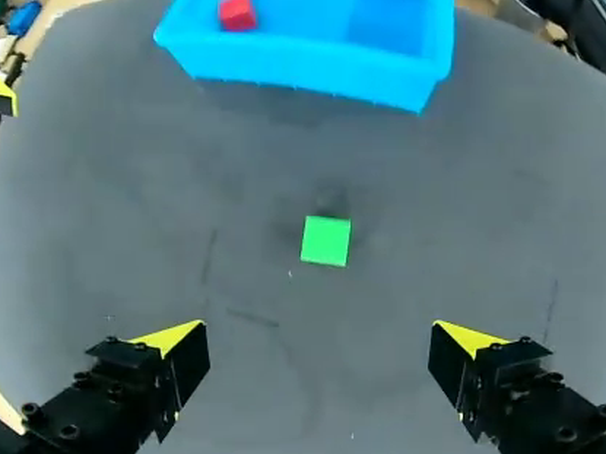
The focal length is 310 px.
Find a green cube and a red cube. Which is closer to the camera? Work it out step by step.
Green cube: pixel (327, 241), depth ≈ 19.9 cm
Red cube: pixel (235, 12), depth ≈ 22.7 cm
Compare the depths: 19.9 < 22.7
Answer: green cube
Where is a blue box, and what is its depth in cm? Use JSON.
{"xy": [307, 82], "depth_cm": 23.2}
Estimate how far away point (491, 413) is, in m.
0.061
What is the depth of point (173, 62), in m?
0.256
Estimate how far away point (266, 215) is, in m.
0.231
